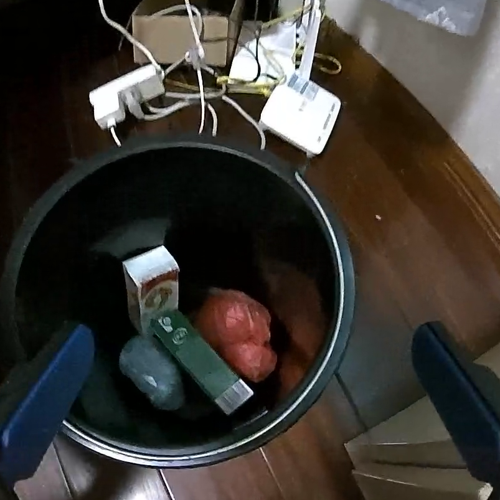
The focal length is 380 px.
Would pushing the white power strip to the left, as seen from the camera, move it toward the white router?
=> No.
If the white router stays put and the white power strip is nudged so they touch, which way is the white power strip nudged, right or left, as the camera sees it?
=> Right.
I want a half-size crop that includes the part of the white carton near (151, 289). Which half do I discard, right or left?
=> Right.
